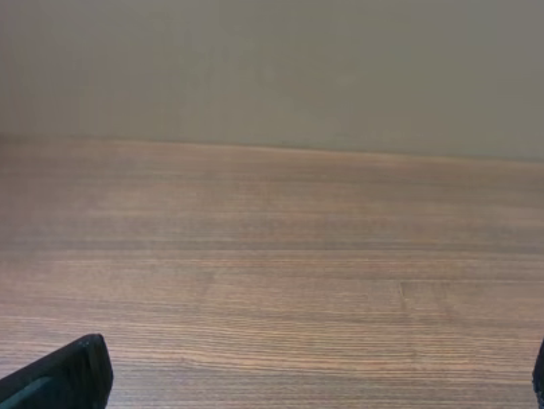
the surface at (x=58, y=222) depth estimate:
47.3 centimetres
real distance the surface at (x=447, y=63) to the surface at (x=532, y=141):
18.2 centimetres
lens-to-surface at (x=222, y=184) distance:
53.8 centimetres
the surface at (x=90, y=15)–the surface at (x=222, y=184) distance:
28.7 centimetres
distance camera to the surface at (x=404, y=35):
55.2 centimetres
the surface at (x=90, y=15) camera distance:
59.3 centimetres
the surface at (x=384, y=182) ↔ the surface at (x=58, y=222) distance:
36.8 centimetres
